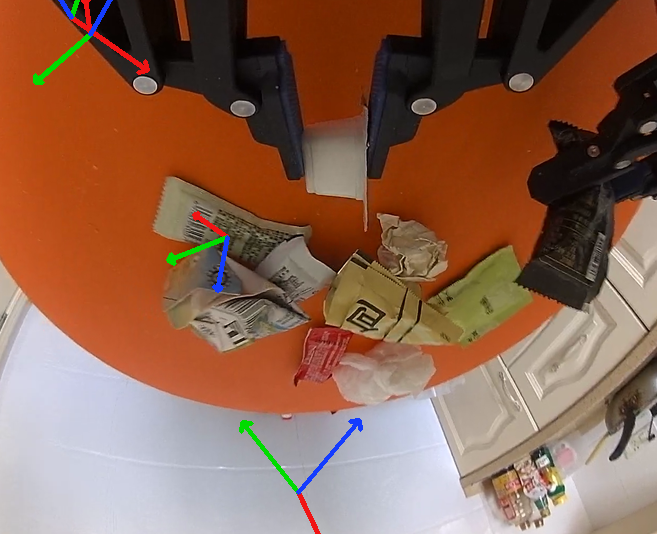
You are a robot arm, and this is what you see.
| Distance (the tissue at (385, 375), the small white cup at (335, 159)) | 6.5 inches |
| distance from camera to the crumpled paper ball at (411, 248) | 6.3 inches |
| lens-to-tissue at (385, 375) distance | 8.6 inches |
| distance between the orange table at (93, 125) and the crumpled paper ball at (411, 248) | 6.5 inches |
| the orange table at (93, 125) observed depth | 4.2 inches |
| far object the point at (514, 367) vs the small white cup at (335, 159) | the point at (514, 367) |
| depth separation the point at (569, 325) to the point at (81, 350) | 11.7 inches |
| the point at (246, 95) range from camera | 2.8 inches |
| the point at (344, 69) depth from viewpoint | 4.5 inches |
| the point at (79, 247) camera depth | 5.7 inches |
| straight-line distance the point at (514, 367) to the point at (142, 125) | 37.2 inches |
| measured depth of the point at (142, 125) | 4.5 inches |
